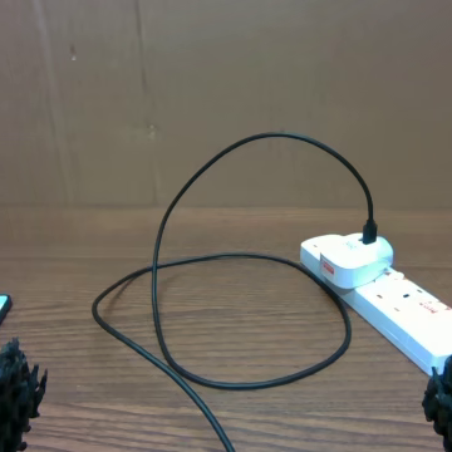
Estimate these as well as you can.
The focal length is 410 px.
> Left or right: where is the white adapter at pixel [344, 256] relative to the jaws?
right
> Please tell me the depth of the white adapter at pixel [344, 256] as seen from the camera. Measure in metres.
0.386
> In order to align with the socket at pixel [412, 313], should the arm translate left or right?
right
> How far past the fingertips, in the pointing direction, is the socket at pixel [412, 313]? Measure in metres.
0.217
